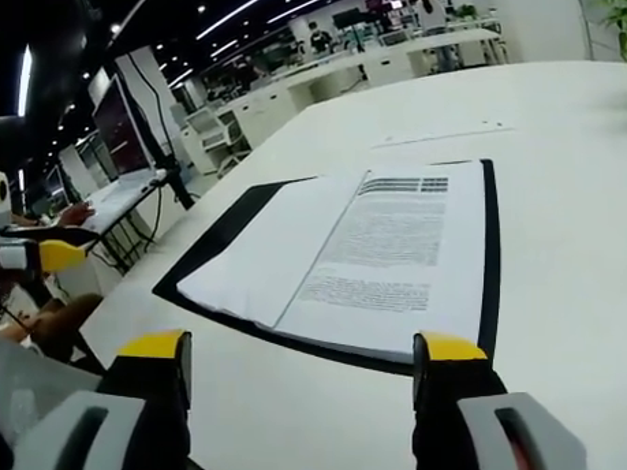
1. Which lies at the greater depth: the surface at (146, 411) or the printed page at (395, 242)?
the printed page at (395, 242)
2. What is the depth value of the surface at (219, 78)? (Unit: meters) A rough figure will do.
4.51m
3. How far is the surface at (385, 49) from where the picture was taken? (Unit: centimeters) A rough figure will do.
230cm
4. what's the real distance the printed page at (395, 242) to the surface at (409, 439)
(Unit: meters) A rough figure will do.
0.20m
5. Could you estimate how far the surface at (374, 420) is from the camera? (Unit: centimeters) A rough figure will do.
18cm
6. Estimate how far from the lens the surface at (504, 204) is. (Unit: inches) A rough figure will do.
11in
